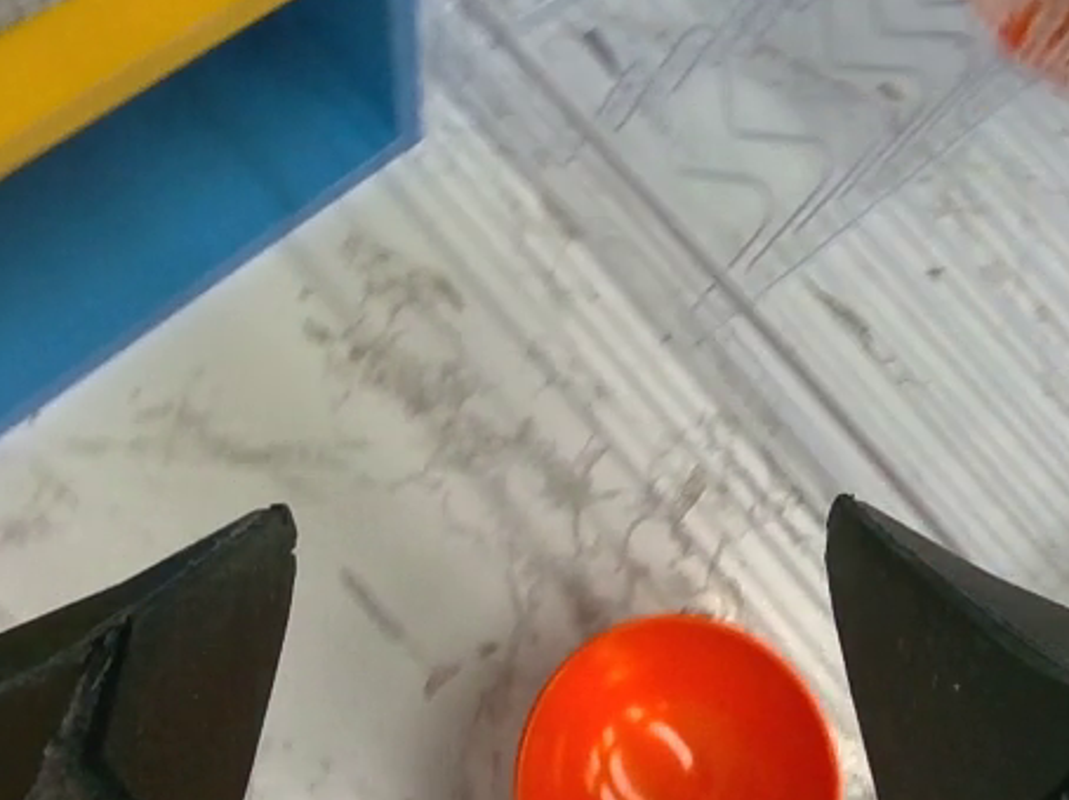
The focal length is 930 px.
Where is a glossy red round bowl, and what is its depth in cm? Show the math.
Pixel: (679, 794)
Edges: (516, 790), (839, 790)
Span in the image = 839 - 516 = 323 px
True span ≈ 11.1 cm
Distance = focal length · true span / span in the image = 930 · 11.1 / 323 = 32.0 cm
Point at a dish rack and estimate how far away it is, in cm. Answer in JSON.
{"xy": [992, 307], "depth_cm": 44.2}
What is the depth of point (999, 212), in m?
0.457
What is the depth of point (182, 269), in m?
0.382
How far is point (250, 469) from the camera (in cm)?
37.3
